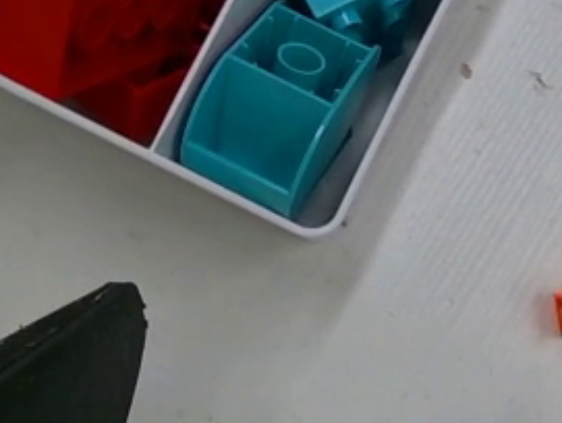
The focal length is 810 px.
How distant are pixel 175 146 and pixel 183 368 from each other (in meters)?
0.10

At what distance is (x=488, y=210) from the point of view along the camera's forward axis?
28.2cm

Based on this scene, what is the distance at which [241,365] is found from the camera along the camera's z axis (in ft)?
0.93

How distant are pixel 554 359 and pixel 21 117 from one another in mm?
205

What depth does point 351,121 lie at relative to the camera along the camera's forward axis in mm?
226

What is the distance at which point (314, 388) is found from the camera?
0.28m

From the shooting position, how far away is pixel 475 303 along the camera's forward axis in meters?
0.28

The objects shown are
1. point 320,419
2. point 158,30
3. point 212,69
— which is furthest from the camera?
point 320,419

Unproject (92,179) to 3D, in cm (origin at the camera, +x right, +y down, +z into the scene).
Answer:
(-6.5, -1.1, 29.2)

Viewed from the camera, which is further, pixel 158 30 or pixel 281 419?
pixel 281 419

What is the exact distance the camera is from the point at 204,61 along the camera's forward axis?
202mm

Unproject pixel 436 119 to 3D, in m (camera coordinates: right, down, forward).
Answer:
(0.056, -0.033, 0.286)

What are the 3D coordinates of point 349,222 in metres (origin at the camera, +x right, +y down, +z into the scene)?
(0.024, 0.004, 0.285)

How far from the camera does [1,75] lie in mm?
198

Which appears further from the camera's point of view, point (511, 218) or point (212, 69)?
point (511, 218)

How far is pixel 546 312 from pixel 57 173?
0.18 m

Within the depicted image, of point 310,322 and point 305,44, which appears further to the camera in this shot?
point 310,322

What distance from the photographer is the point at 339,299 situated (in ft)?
0.93

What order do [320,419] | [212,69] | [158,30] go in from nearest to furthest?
[212,69] < [158,30] < [320,419]

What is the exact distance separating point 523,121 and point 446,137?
2.9 cm

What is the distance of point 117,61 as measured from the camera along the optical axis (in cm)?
21.8

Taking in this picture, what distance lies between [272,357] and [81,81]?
0.12 metres

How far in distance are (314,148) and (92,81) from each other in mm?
58
